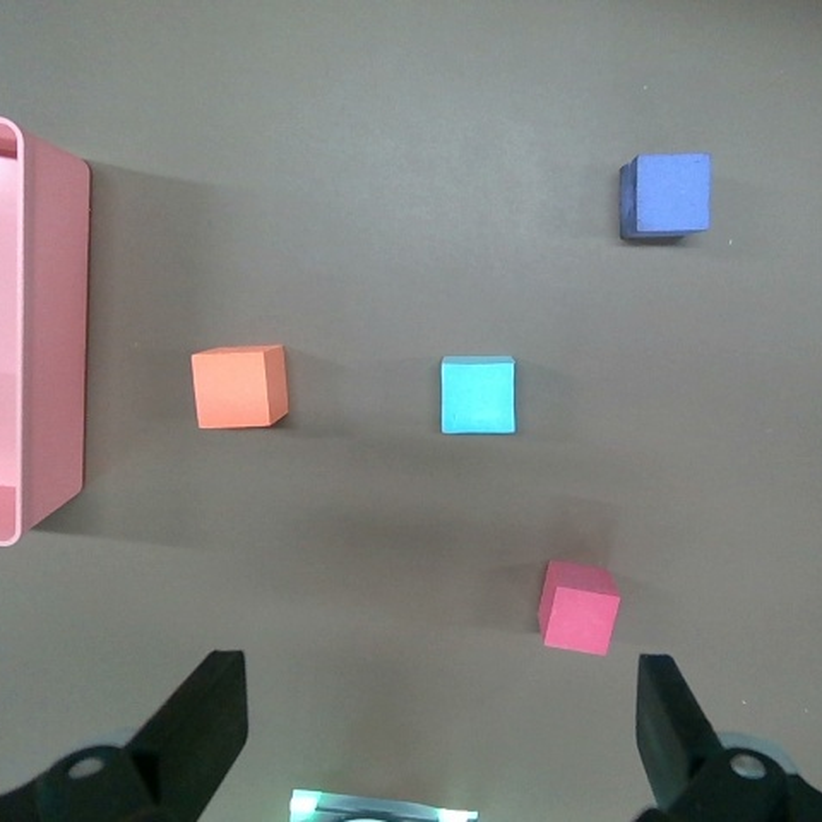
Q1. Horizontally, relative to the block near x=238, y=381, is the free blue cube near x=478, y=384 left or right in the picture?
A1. right

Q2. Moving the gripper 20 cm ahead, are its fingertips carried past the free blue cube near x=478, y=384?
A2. nope

